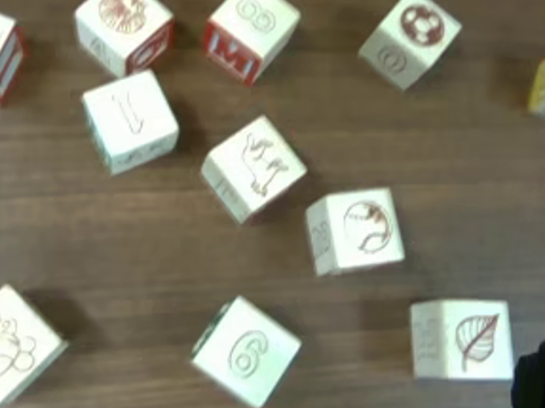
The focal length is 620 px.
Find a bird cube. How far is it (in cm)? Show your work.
Location: (245, 348)
Opposite edges: (209, 325), (279, 377)
Size in pixels = sqrt((279 - 209)**2 + (377 - 325)**2) = 87 px
Real size ~ 3.3 cm
Distance = focal length * real size / size in pixels = 620 * 3.3 / 87 = 23.5 cm
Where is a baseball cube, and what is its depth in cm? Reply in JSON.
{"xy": [0, 348], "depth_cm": 21.9}
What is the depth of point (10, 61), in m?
0.269
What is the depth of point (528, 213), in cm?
30.4
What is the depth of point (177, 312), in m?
0.262
